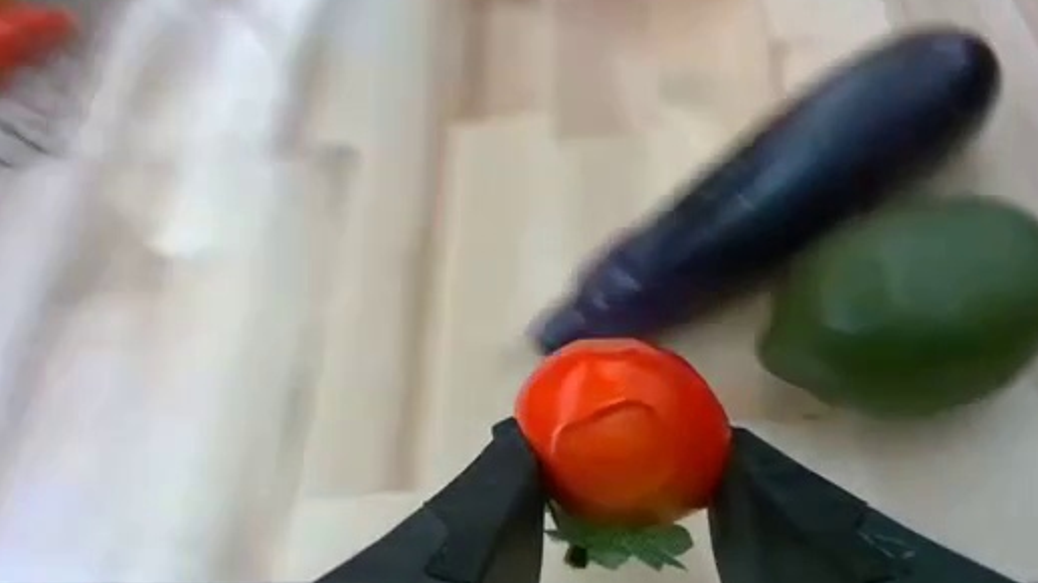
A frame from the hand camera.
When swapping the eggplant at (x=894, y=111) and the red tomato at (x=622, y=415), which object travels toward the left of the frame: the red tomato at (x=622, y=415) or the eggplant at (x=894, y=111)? the eggplant
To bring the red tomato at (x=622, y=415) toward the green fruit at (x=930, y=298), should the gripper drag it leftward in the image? no
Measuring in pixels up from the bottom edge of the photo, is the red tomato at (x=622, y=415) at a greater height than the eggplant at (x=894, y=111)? no
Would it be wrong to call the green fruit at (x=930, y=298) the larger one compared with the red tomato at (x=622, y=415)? no
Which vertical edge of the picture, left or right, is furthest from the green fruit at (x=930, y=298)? left
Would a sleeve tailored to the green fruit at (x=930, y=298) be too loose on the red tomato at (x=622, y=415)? yes
